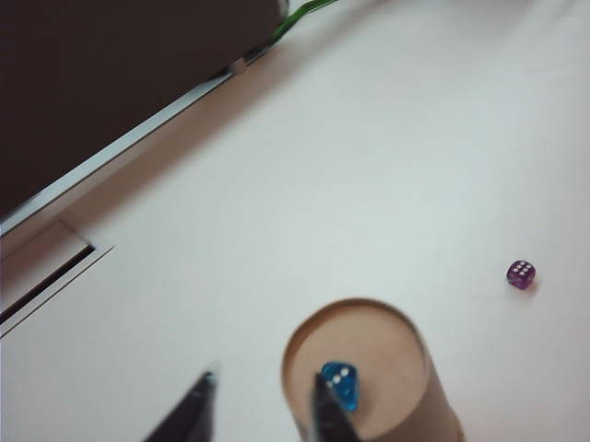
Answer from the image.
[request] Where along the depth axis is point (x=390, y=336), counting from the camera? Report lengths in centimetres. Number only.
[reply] 14.9
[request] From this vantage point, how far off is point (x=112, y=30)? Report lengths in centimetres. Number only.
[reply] 46.1
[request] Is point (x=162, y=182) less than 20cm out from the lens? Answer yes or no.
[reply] No
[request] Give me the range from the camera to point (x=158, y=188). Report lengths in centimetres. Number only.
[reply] 44.6
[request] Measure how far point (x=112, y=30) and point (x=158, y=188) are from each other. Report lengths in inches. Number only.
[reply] 7.2
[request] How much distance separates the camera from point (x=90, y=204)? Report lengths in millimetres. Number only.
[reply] 456
